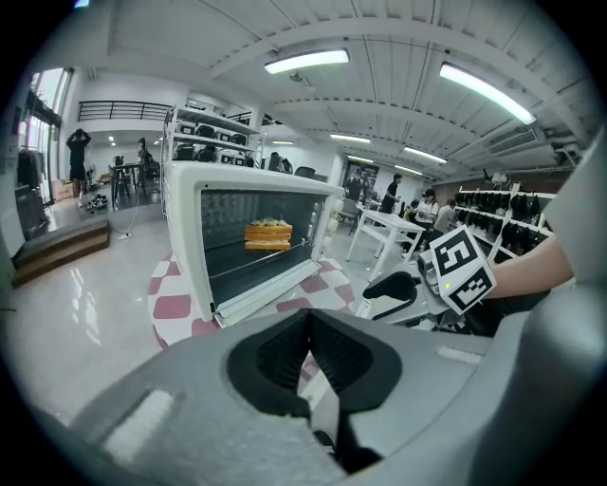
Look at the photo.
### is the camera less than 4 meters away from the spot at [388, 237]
Yes

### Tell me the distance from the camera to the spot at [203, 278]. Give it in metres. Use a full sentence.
The distance from the camera to the spot at [203, 278] is 0.18 meters.

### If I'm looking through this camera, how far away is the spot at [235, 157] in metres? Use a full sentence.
From the viewpoint of this photo, the spot at [235, 157] is 2.45 meters away.

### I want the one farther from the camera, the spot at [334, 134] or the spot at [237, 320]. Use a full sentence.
Of the spot at [334, 134] and the spot at [237, 320], the camera is farther from the spot at [334, 134].

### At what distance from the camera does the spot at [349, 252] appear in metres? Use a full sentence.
The spot at [349, 252] has a depth from the camera of 1.98 meters.

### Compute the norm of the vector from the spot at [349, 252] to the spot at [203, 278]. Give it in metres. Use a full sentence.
The 3D distance between the spot at [349, 252] and the spot at [203, 278] comes to 1.97 meters.

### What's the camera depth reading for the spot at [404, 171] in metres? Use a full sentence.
The camera sees the spot at [404, 171] at a depth of 4.41 meters.

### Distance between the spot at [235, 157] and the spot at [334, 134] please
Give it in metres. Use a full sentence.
distance from the spot at [235, 157] to the spot at [334, 134] is roughly 3.19 meters

